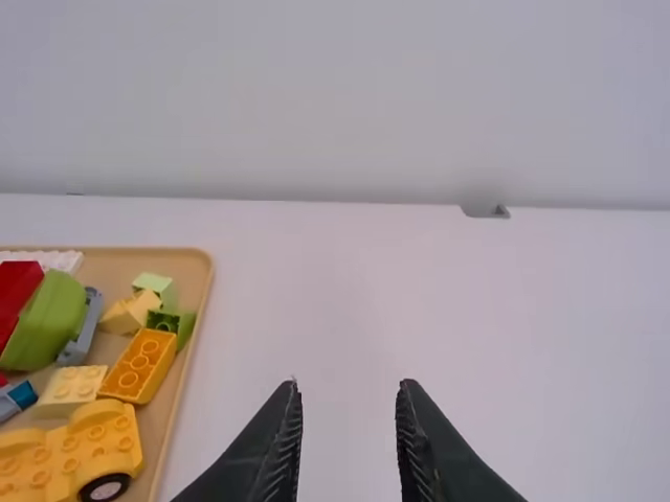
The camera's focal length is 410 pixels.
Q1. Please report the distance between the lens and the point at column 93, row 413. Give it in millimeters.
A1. 277 mm

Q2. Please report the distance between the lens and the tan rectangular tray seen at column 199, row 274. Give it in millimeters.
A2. 436 mm

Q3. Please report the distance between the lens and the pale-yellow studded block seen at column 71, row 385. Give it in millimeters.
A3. 303 mm

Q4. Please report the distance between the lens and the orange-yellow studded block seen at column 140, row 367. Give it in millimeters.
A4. 327 mm

